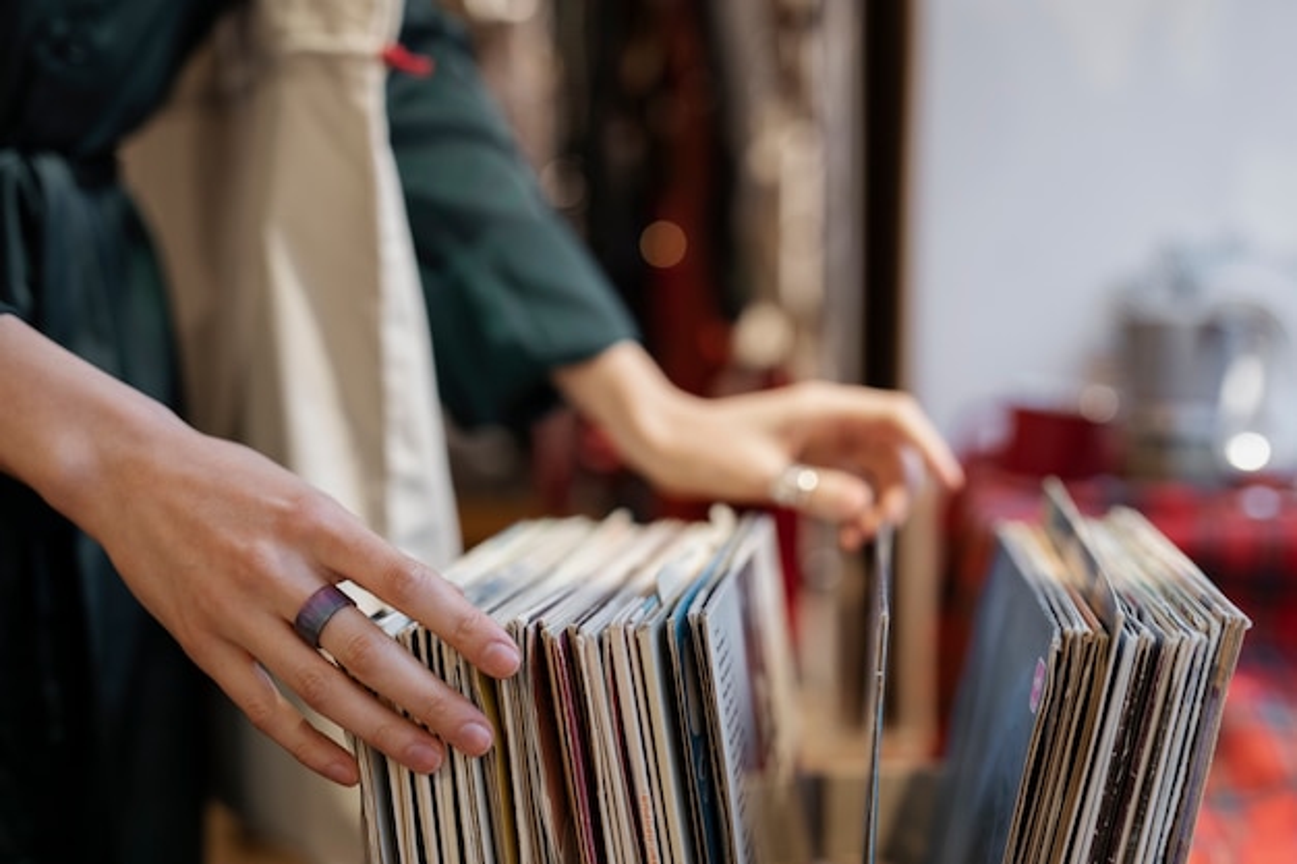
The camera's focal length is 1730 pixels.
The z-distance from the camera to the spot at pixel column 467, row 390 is 120.1 centimeters.
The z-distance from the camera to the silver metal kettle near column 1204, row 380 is 157.6 centimeters.
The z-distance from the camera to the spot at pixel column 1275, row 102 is 170.5 centimeters.
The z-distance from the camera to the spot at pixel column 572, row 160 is 225.6 centimeters.
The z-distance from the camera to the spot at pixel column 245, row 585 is 81.0 centimeters.
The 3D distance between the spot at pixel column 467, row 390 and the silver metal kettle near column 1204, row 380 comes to 73.4 centimeters.
